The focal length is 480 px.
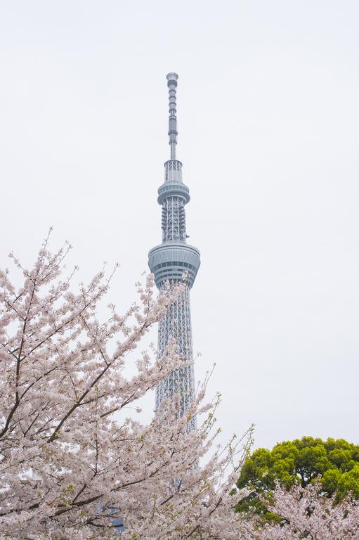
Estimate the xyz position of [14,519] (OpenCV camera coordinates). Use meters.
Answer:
(-1.84, 2.78, 5.38)

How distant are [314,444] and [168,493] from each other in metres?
17.0

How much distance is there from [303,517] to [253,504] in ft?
27.4

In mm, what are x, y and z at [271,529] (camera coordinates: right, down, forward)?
(2400, 6770, 12547)

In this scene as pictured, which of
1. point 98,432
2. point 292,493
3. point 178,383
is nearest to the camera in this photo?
point 98,432

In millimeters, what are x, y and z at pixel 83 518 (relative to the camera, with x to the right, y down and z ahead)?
(-1237, 3192, 6184)

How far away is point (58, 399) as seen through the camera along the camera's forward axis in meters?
6.13

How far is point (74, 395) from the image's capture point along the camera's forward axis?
655 centimetres

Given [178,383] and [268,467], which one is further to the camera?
[268,467]

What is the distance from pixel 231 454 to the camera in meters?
7.77

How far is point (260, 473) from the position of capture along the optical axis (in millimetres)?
20781

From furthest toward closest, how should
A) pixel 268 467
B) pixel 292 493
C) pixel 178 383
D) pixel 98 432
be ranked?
1. pixel 268 467
2. pixel 292 493
3. pixel 178 383
4. pixel 98 432

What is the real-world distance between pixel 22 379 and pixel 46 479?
1360 millimetres

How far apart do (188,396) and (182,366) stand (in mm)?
1109

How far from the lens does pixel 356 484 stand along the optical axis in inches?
748

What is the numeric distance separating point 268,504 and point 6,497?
10.1 metres

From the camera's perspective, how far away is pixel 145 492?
636 cm

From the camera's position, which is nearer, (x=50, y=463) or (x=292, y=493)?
(x=50, y=463)

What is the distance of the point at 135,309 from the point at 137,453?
70.9 inches

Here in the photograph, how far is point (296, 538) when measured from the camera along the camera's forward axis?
1080cm

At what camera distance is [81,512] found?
19.7 feet

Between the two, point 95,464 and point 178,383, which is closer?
point 95,464

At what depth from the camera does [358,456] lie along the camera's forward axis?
21.5m
